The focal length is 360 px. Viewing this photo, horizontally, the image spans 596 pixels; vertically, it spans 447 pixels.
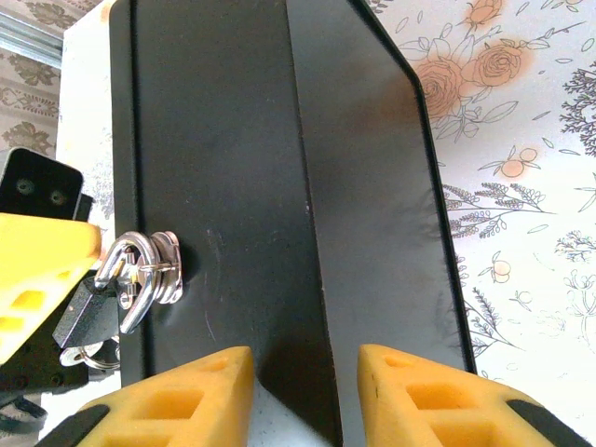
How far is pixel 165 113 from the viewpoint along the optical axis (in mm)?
124

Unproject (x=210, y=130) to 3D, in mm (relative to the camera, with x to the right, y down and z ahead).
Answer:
(-27, -28, 110)

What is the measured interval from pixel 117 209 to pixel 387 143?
0.349 ft

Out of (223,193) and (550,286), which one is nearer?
(223,193)

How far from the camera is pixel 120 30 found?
0.457 ft

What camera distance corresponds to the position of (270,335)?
0.301 feet

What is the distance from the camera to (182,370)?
0.077 metres

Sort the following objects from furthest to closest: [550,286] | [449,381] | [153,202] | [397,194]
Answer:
[550,286]
[397,194]
[153,202]
[449,381]

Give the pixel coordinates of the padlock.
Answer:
[88,312]

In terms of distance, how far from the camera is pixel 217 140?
0.108m

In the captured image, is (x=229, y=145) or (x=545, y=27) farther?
(x=545, y=27)

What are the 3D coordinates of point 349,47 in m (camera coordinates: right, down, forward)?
(0.017, -0.062, 0.128)

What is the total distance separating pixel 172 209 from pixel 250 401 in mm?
63

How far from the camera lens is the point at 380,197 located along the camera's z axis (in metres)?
0.129

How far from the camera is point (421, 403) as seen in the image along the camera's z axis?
71 mm

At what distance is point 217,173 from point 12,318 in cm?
9.6

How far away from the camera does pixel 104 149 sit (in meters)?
0.515

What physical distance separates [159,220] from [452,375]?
0.097 meters
